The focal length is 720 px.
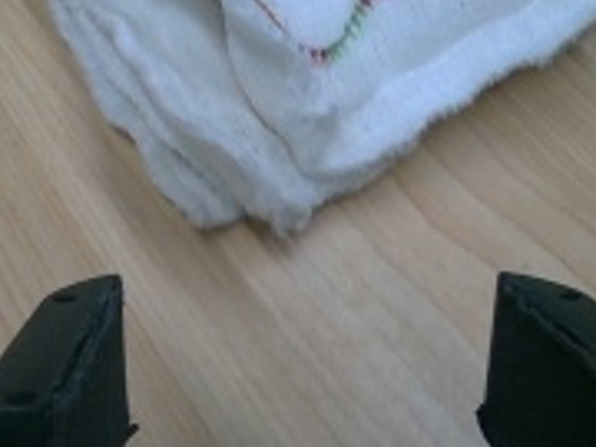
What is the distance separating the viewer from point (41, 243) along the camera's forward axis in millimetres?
149

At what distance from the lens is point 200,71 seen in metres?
0.156

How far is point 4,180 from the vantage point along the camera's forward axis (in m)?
0.154

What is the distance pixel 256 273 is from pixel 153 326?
0.025 metres

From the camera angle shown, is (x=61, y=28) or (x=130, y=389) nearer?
(x=130, y=389)

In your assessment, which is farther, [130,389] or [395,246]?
[395,246]

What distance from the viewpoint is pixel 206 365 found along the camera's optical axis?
14.2cm

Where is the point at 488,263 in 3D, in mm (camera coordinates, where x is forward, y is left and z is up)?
(167, -43, -9)

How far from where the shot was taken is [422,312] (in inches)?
6.21

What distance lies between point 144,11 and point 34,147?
3.9 centimetres

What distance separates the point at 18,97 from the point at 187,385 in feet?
0.261

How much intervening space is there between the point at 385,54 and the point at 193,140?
5.6 centimetres

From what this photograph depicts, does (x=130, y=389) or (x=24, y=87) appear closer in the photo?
(x=130, y=389)

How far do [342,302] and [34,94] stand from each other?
0.283 feet

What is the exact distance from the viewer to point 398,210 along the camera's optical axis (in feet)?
0.558

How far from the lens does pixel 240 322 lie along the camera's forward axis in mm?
148

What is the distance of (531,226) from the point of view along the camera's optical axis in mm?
175

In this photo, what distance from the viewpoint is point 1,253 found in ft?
0.478

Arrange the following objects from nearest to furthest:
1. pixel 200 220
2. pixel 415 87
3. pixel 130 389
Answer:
pixel 130 389 → pixel 200 220 → pixel 415 87

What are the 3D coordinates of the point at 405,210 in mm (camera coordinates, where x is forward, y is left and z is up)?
(170, -25, 3)

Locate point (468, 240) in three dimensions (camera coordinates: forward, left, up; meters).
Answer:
(0.169, -0.039, -0.004)

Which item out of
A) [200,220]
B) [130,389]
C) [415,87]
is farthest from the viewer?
[415,87]
